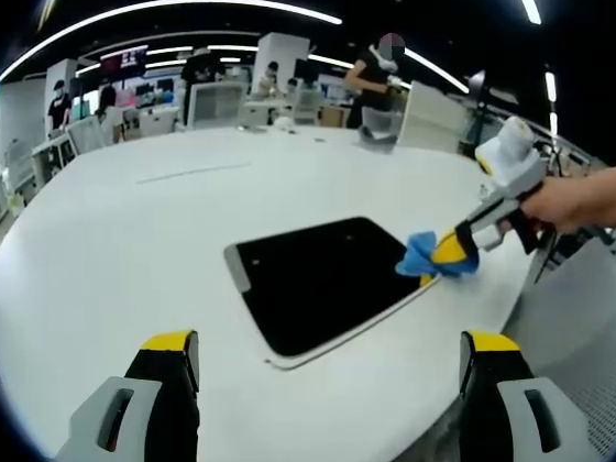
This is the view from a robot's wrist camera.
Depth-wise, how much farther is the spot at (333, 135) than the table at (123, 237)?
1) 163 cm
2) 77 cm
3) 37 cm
2
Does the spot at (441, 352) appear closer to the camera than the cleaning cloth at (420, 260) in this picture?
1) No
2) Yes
2
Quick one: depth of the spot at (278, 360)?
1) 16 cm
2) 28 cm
1
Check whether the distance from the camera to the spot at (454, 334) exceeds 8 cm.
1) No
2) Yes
2
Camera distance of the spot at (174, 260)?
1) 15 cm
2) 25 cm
2
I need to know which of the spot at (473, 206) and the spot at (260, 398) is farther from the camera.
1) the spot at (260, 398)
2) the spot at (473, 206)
2
